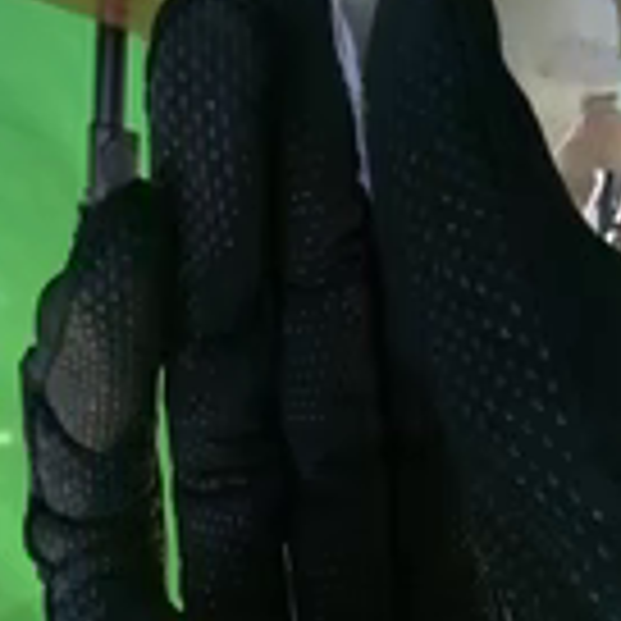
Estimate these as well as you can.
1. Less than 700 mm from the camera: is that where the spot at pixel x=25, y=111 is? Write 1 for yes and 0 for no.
0
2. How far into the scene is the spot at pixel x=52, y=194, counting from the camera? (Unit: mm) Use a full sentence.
The camera sees the spot at pixel x=52, y=194 at a depth of 1089 mm.
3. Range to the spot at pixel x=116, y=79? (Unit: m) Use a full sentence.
From the viewpoint of this photo, the spot at pixel x=116, y=79 is 0.376 m away.
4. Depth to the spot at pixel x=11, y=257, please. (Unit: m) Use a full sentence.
From the viewpoint of this photo, the spot at pixel x=11, y=257 is 1.070 m away.
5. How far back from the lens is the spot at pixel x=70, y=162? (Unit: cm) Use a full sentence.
The spot at pixel x=70, y=162 is at a depth of 109.8 cm.
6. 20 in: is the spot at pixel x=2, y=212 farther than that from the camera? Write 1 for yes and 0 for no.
1
